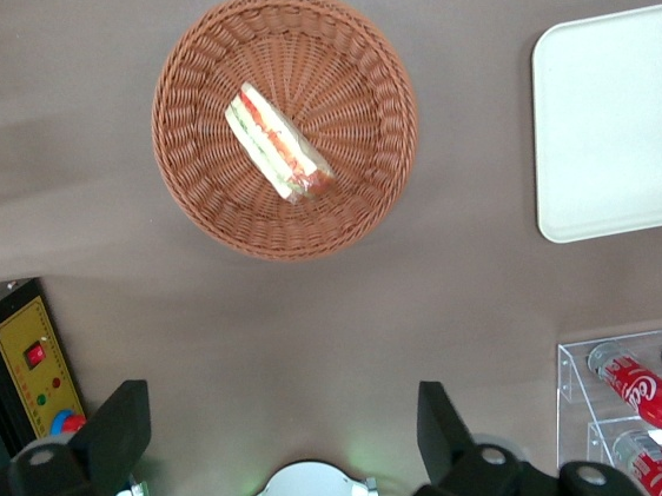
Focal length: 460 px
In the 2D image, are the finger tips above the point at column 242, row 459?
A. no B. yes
B
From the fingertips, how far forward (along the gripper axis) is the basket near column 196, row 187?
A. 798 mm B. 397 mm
B
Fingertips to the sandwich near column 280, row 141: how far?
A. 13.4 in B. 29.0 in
A
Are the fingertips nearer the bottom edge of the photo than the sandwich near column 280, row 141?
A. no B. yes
B
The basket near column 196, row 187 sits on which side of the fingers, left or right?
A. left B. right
A
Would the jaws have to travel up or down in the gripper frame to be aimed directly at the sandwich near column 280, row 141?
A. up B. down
A
